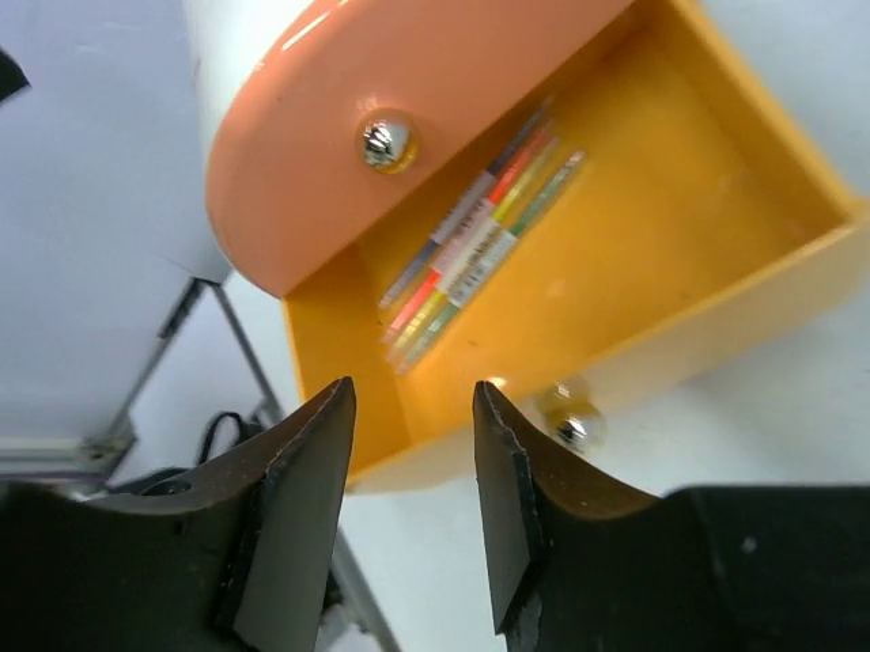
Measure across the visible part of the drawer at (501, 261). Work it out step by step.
True span: about 21.6 cm
Endpoints: (295, 359), (791, 124)
Span in pixels = sqrt((791 - 295)^2 + (359 - 124)^2) = 549 px
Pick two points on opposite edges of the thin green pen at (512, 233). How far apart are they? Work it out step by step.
True span: about 15.3 cm
Endpoints: (398, 367), (583, 152)
Span in pixels = sqrt((583 - 398)^2 + (367 - 152)^2) = 284 px
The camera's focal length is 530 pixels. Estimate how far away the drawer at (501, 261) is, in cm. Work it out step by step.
Depth = focal length * true span / span in pixels = 530 * 21.6 / 549 = 20.9 cm
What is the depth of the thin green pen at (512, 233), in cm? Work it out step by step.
Depth = focal length * true span / span in pixels = 530 * 15.3 / 284 = 28.6 cm
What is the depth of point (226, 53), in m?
0.192
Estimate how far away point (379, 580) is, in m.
0.416
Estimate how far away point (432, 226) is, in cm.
31.1
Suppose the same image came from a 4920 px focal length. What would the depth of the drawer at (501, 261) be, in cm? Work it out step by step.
Depth = focal length * true span / span in pixels = 4920 * 21.6 / 549 = 193.6 cm
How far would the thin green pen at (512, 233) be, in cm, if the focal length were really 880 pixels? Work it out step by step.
Depth = focal length * true span / span in pixels = 880 * 15.3 / 284 = 47.4 cm
